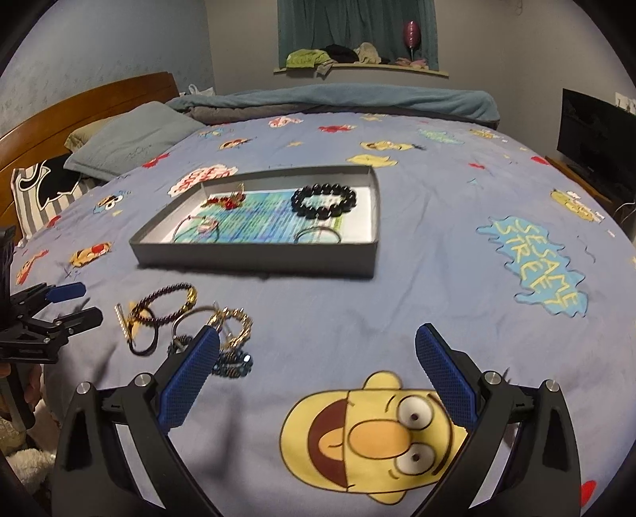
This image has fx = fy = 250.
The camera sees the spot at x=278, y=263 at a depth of 8.3 inches.
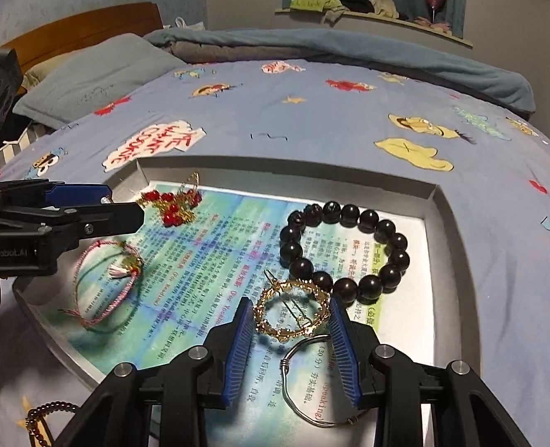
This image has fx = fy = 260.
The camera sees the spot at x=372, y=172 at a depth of 7.0 inches.
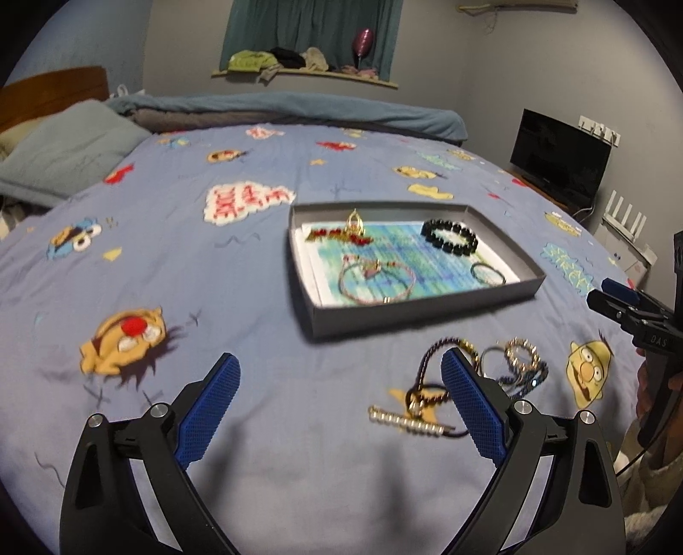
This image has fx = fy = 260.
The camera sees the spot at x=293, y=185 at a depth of 17.9 inches.
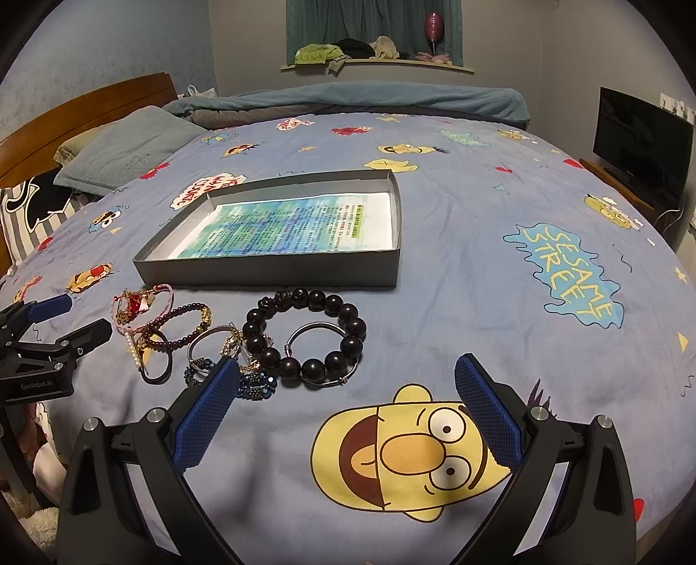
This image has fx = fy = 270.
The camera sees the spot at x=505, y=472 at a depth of 4.2 inches.
